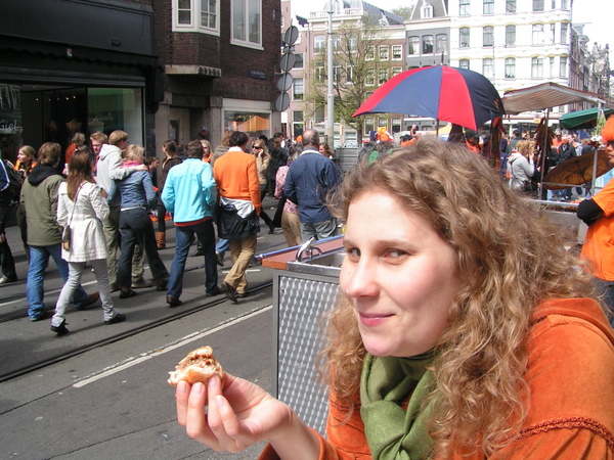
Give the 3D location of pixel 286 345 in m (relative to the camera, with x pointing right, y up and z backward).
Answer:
(-0.10, -0.56, -2.91)

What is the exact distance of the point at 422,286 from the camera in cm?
129

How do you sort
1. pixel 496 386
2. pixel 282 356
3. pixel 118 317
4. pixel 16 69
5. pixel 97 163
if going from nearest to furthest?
1. pixel 496 386
2. pixel 282 356
3. pixel 118 317
4. pixel 97 163
5. pixel 16 69

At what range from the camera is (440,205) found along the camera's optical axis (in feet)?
4.36

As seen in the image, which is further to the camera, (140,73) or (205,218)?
(140,73)

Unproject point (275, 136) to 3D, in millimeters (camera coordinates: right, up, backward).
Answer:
(-799, 2398, -15422)

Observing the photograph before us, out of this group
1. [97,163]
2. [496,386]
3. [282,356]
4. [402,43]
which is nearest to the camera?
[496,386]

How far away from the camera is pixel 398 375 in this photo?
153cm

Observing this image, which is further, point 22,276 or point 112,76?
point 112,76

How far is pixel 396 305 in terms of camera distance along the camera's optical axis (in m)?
1.30

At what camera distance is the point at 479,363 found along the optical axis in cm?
133

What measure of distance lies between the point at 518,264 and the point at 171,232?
37.9ft

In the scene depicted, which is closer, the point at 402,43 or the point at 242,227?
the point at 242,227

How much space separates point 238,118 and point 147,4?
213 inches

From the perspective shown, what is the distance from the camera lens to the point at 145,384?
482cm

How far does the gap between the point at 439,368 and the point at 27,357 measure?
5.05 meters

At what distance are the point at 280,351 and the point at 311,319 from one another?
0.88 feet

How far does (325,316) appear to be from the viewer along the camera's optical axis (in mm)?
2090

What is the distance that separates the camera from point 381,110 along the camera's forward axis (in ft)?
19.5

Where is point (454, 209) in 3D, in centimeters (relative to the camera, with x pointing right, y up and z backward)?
(33, 5, -133)

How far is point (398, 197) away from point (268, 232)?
10.8 meters

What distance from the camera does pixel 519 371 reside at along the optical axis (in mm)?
1274

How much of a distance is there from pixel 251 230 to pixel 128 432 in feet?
12.3
